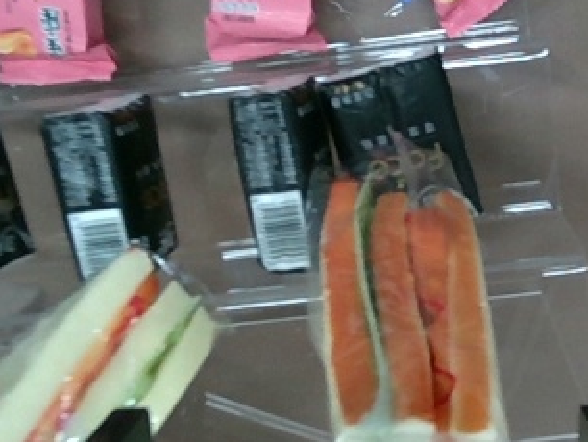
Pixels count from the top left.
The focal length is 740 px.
| nearer to lens (the sandwich @ (410, 352) / point (208, 162)) | the sandwich @ (410, 352) |
| point (389, 0) distance from viewpoint | 397mm |
| farther from lens, point (558, 129) or point (166, 375) | point (558, 129) |
| range to point (183, 431) | 495mm |
| depth of point (91, 375) | 275mm |
| viewer distance to point (356, 189) | 276mm |
| spatial distance the sandwich @ (410, 352) to point (208, 162) | 262mm |
